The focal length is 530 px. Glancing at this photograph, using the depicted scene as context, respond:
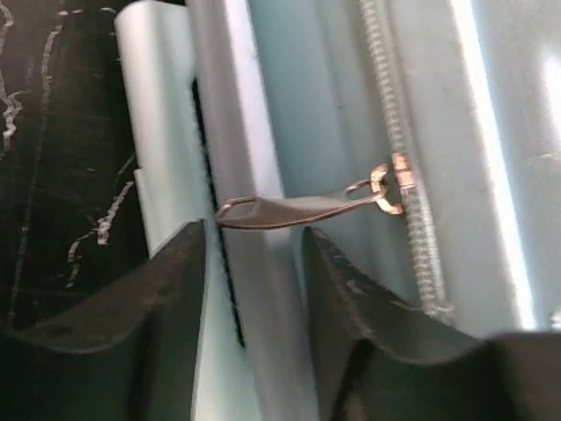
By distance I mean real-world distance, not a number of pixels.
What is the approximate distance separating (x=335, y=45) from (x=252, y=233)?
53 millimetres

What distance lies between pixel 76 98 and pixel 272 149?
10.5cm

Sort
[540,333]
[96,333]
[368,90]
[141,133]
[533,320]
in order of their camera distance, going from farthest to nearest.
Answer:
[141,133]
[368,90]
[533,320]
[96,333]
[540,333]

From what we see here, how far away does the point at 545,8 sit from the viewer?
0.289ft

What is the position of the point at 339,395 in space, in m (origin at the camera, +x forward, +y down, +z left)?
(0.089, 0.030, -0.010)

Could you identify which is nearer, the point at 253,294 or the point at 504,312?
the point at 504,312

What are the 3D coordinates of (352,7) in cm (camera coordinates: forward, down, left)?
(12.1, -4.8, -1.7)

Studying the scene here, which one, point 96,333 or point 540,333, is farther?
point 96,333

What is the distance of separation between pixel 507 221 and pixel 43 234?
15.9 cm

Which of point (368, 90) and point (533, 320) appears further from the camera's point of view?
point (368, 90)

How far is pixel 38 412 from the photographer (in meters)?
0.039

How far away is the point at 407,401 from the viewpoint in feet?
0.177

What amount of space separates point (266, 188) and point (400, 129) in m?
0.039

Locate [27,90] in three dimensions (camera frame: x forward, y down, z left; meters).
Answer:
(0.192, -0.045, 0.095)

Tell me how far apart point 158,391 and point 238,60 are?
0.300 ft

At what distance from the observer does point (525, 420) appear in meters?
0.038

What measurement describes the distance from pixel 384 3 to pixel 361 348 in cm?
7.4

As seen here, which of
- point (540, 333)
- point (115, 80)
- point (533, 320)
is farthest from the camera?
point (115, 80)

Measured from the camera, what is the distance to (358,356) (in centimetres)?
7.5

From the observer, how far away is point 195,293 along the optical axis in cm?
10.9

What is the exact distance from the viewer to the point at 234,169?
14.1 cm

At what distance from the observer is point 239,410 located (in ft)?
0.594

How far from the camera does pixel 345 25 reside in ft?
0.407
